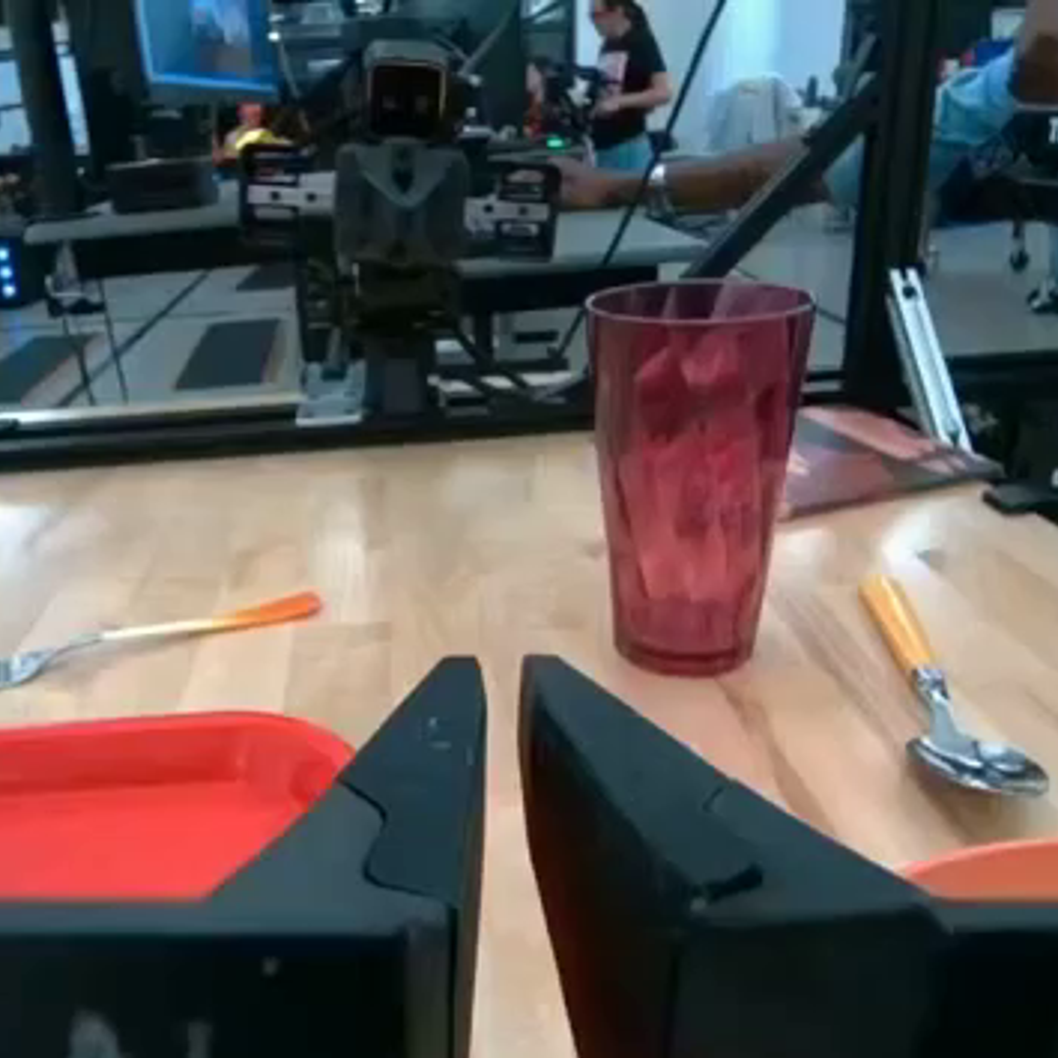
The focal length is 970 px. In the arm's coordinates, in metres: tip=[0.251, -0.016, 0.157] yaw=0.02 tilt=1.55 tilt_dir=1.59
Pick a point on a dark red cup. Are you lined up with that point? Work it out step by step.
Dark red cup: at (697, 342)
Spot straight below the gripper: below the image
Error right in the image ≈ 0.098 m
Error up in the image ≈ 0.276 m
Image right, in the arm's axes = (cos(yaw), sin(yaw)) = (cos(0.02), sin(0.02)) = (1.000, 0.020)
Image up, in the arm's axes = (-sin(yaw), cos(yaw)) = (-0.020, 1.000)
Move = error right × image right + error up × image up = 0.098 × (1.000, 0.020) + 0.276 × (-0.020, 1.000) = (0.092, 0.278) m
Goal = tip + move = (0.251, -0.016) + (0.092, 0.278) = (0.343, 0.262) m
Length of the move = √(0.092² + 0.278²) = 0.293 m
Lined up (within 0.02 m)? 0.293 ≥ 0.02, so no
